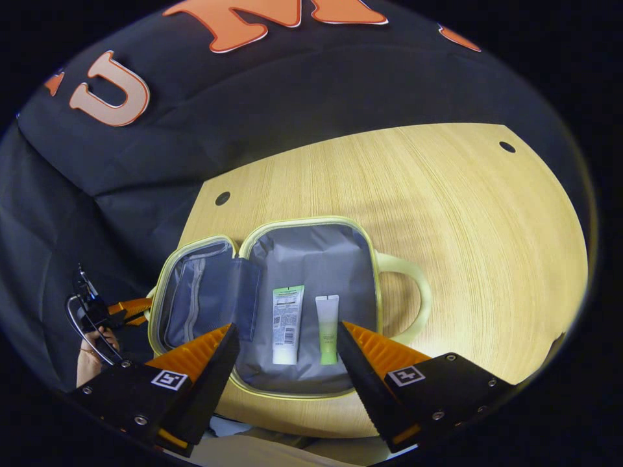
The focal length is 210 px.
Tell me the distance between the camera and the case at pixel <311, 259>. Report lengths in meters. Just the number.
0.360

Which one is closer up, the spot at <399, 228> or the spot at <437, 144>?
spot at <399, 228>

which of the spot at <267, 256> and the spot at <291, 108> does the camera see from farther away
spot at <291, 108>

